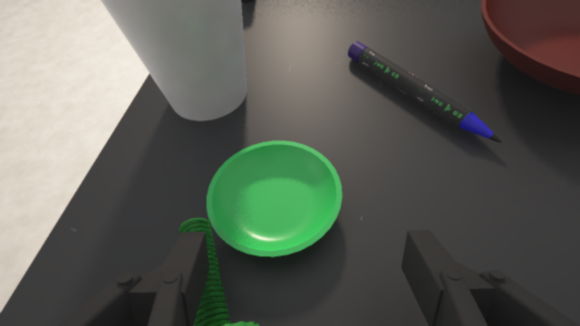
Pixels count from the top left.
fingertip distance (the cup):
13.1 cm
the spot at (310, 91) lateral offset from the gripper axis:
Right 1.1 cm
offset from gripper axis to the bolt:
Left 4.1 cm, down 1.9 cm
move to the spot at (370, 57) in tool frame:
Right 5.7 cm, up 6.2 cm, forward 15.1 cm
